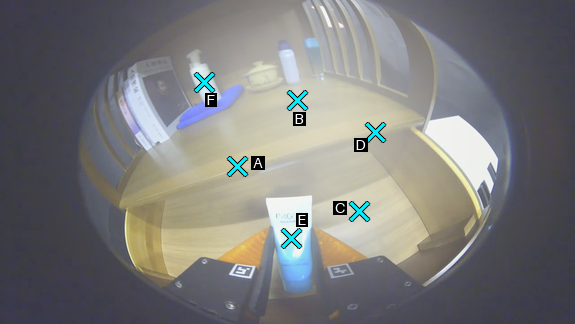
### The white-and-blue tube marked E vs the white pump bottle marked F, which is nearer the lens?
The white-and-blue tube

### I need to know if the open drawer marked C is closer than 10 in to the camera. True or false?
True

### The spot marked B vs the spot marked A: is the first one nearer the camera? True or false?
False

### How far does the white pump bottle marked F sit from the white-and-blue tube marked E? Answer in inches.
14.2 in

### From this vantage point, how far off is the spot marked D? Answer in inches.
4.5 in

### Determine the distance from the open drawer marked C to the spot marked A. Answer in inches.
6.6 in

